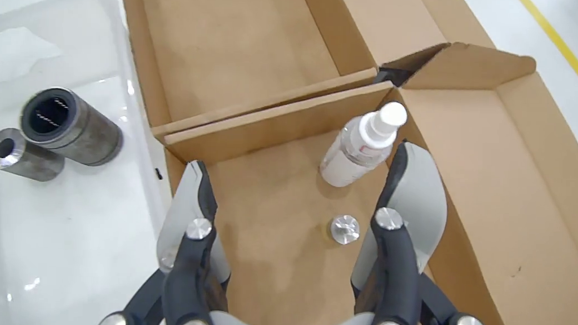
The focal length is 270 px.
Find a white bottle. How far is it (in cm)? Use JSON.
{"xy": [364, 144], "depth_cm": 17.8}
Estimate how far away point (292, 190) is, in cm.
27.7
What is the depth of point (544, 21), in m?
1.361
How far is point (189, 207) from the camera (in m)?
0.099
